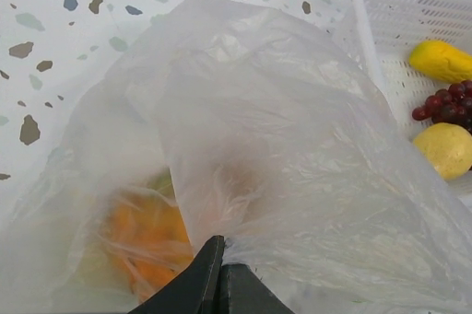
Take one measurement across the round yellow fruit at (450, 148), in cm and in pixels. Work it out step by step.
Actual size ≈ 7.0 cm
Opposite edges: (431, 126), (468, 170)
Size in pixels = sqrt((468 - 431)^2 + (170 - 126)^2) = 57 px
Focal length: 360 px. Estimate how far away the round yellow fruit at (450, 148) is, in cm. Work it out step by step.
Depth = focal length * actual size / size in pixels = 360 * 7.0 / 57 = 44.2 cm
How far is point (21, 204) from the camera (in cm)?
27.7
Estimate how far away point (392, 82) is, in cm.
51.7
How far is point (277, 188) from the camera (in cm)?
19.1
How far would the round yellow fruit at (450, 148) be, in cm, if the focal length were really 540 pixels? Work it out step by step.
Depth = focal length * actual size / size in pixels = 540 * 7.0 / 57 = 66.3 cm
